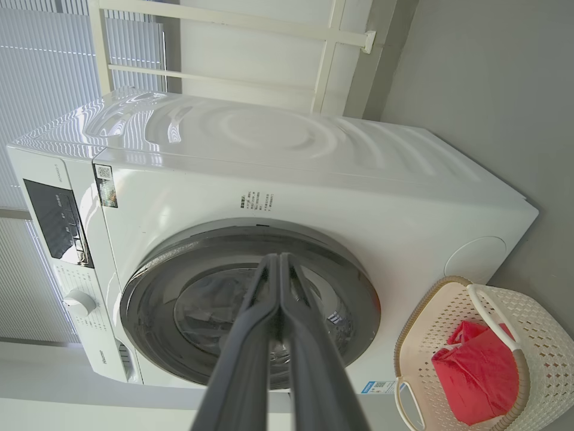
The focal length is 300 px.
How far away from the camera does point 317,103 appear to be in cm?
131.1

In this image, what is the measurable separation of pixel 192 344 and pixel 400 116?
3.483ft

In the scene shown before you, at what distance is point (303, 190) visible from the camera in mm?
438

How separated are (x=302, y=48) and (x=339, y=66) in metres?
0.176

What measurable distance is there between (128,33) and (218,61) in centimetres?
33.6

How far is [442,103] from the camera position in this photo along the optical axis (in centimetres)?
90.0

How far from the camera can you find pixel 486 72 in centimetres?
73.1

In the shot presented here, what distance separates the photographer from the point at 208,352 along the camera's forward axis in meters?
0.588

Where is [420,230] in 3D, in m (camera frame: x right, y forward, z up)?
(0.206, 0.469, -0.024)

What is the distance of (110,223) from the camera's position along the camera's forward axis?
0.441 metres

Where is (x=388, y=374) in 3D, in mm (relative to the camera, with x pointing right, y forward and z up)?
(222, 628, -349)

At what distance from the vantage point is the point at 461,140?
0.811m

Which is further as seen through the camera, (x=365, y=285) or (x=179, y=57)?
(x=179, y=57)

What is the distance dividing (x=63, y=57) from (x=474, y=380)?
1.639 metres

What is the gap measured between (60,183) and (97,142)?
89 mm

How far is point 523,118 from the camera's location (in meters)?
0.625

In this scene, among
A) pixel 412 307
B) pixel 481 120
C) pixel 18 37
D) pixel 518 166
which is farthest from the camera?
pixel 18 37

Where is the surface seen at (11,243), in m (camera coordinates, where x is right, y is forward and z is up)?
(-1.476, 1.439, -0.144)

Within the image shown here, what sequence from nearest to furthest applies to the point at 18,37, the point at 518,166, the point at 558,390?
the point at 558,390 → the point at 518,166 → the point at 18,37

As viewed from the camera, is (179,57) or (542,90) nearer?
(542,90)

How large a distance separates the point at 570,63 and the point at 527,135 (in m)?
0.133

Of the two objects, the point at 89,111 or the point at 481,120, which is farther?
the point at 481,120

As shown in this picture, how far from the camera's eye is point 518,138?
2.066ft
